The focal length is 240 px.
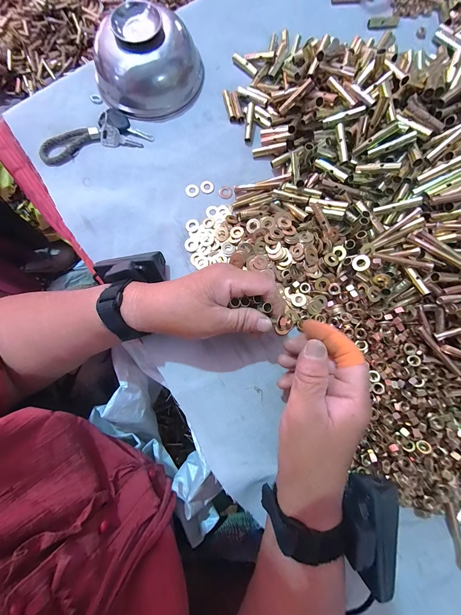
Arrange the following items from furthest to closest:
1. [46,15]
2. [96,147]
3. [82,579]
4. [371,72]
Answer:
[46,15] → [96,147] → [371,72] → [82,579]

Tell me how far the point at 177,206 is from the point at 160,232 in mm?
41

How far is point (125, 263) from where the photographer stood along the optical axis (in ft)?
0.819

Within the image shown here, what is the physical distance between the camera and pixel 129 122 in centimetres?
32.0

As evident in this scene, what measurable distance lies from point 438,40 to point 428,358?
0.448m

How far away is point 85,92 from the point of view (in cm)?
31.9

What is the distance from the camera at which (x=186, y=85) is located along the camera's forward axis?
1.073ft

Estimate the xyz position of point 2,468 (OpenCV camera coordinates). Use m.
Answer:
(-0.178, 0.126, 0.191)

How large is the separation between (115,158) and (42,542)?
1.262 feet

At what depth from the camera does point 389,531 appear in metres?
0.178

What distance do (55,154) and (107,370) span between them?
0.938 feet

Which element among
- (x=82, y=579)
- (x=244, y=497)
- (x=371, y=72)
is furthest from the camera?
(x=371, y=72)

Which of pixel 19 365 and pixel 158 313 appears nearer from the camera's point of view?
pixel 158 313

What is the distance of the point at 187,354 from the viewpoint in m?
0.278

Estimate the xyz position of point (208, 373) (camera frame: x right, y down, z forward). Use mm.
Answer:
(-24, 73, 270)

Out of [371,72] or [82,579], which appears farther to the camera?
[371,72]

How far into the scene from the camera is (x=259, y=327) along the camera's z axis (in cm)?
22.4

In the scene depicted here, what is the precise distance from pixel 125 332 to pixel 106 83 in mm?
344

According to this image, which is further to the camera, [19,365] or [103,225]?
[103,225]

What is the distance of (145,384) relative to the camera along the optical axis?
0.344m

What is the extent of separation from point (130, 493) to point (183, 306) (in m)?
0.221

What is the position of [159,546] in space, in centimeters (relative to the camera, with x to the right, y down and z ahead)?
(-6.8, 22.8, 23.2)

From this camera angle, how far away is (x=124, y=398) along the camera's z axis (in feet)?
1.028
